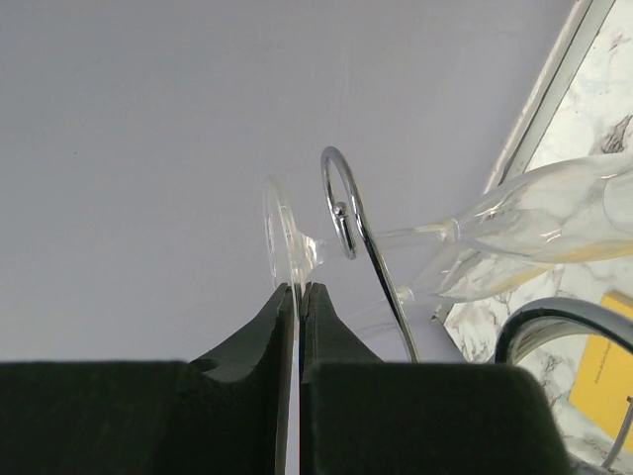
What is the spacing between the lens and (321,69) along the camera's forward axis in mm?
351

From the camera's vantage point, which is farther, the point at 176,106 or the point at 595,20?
the point at 595,20

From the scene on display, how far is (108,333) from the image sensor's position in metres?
0.486

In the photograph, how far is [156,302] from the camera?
0.479 m

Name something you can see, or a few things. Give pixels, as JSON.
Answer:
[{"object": "rack", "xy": [341, 211]}, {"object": "wine glass", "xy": [554, 223]}]

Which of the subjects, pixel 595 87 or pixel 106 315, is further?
pixel 106 315

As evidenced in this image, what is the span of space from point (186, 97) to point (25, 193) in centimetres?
16.6

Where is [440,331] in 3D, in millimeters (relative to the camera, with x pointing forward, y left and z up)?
(737, -230, -168)

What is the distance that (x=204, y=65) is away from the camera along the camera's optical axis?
0.316 m

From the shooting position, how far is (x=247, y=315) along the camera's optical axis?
22.01 inches

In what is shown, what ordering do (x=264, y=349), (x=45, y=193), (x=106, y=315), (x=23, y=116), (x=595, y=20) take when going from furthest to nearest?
(x=106, y=315), (x=595, y=20), (x=45, y=193), (x=23, y=116), (x=264, y=349)

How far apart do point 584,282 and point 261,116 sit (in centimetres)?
38.3

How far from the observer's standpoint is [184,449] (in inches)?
1.31

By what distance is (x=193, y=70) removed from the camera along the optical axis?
0.316m

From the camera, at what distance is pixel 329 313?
0.356ft

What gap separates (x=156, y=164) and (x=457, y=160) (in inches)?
13.77

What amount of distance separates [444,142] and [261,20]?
0.253 m

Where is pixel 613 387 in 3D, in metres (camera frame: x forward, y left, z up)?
(0.390, -0.299, -0.147)
